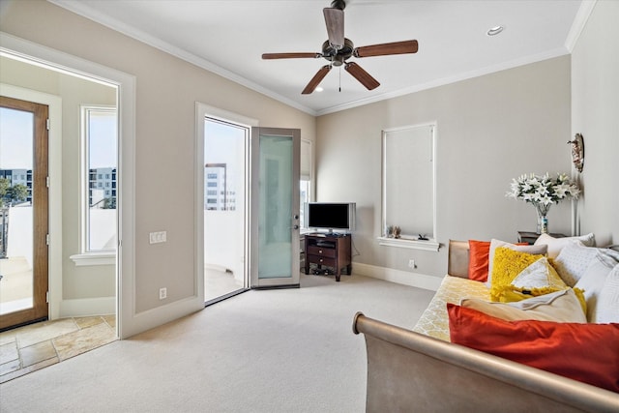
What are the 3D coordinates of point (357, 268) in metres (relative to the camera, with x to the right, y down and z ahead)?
(0.84, 1.08, 4.69)

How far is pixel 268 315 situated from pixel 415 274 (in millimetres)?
2318

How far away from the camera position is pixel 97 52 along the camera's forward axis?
7.84 ft

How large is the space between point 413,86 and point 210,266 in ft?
15.6

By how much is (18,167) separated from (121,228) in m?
1.36

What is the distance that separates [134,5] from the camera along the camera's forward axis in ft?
7.53

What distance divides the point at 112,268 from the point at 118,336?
98 centimetres

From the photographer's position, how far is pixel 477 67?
340cm

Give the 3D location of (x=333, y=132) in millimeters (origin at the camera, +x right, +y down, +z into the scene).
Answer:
(441, -1385, 4996)

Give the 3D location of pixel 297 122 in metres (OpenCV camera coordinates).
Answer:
(-0.22, -1.51, 4.80)

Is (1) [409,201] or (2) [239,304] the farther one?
(1) [409,201]

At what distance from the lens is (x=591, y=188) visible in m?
2.30

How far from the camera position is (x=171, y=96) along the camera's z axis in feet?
9.64

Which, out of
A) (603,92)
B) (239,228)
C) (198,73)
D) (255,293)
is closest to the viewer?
(603,92)

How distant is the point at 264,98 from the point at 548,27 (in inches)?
133

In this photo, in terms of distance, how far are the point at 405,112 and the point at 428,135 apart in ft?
1.68

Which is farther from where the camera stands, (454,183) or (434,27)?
(454,183)

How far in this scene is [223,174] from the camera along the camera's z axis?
214 inches

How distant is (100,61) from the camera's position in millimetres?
2408

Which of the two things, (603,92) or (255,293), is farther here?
(255,293)

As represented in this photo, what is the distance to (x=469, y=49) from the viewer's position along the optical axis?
3.00 meters

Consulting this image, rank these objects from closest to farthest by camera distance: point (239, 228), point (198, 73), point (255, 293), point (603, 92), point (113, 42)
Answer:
point (603, 92)
point (113, 42)
point (198, 73)
point (255, 293)
point (239, 228)

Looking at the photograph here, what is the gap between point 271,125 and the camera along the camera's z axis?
4262 mm
